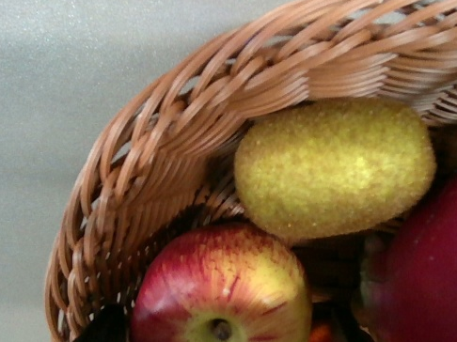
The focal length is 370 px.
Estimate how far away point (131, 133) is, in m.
0.11
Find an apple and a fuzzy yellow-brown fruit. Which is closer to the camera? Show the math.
Apple: at (221, 330), depth ≈ 12.9 cm
Fuzzy yellow-brown fruit: at (333, 163), depth ≈ 10.7 cm
Depths: 10.7 < 12.9
Closer: fuzzy yellow-brown fruit
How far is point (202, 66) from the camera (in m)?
0.10
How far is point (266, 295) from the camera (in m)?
0.12
